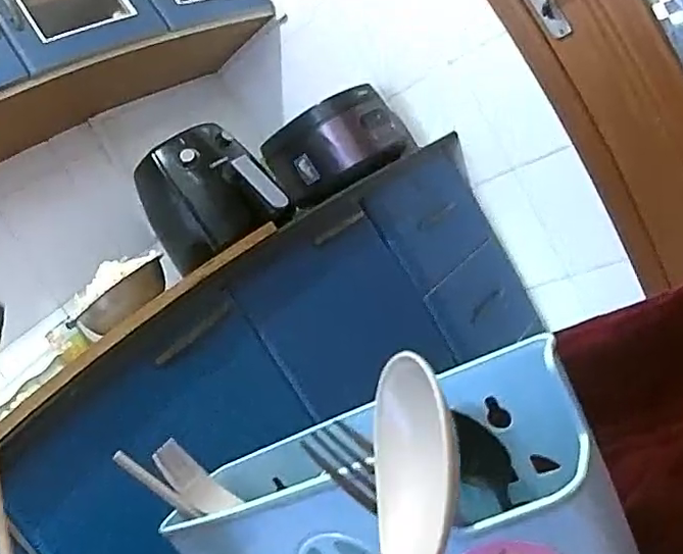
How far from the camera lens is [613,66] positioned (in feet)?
3.97

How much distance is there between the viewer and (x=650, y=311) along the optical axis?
0.43 meters

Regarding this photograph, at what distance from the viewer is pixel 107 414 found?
0.77m

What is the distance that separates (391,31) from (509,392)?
1.40 metres

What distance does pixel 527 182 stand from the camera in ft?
4.76

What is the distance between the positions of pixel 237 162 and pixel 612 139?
2.577ft

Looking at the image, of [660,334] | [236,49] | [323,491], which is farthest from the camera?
[236,49]

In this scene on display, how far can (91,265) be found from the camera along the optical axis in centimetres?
136.2

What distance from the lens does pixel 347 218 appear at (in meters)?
1.19

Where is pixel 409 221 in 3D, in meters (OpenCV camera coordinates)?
(0.140, -0.118, 1.314)

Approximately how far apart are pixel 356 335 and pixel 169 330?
36.5 cm

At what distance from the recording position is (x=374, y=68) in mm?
1539

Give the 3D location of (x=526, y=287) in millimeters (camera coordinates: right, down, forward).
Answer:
(469, 14, 1568)

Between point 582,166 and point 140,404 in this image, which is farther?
point 582,166

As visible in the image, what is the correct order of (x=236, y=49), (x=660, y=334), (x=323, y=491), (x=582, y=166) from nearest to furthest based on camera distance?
(x=323, y=491) → (x=660, y=334) → (x=582, y=166) → (x=236, y=49)

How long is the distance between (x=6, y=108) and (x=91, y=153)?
14.80 inches

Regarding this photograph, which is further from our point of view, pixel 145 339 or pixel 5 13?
pixel 5 13

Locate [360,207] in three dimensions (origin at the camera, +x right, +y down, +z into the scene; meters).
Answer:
(0.036, -0.137, 1.227)

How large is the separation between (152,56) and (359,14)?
500 millimetres

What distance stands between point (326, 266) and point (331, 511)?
912mm

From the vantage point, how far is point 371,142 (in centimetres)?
140.9

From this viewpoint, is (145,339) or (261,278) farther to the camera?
(261,278)

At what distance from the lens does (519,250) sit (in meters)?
1.54
